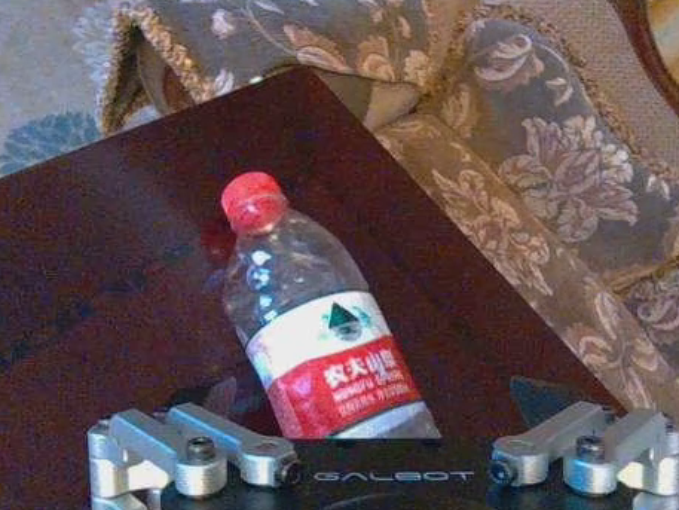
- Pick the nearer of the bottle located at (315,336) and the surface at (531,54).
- The bottle located at (315,336)
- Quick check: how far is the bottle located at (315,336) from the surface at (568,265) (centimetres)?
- 110.4 centimetres
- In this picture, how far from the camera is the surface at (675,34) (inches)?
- 67.4 inches
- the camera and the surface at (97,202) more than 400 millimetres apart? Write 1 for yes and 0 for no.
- 0
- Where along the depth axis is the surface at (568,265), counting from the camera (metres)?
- 1.237 metres
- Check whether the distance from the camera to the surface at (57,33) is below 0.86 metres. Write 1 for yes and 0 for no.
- 0
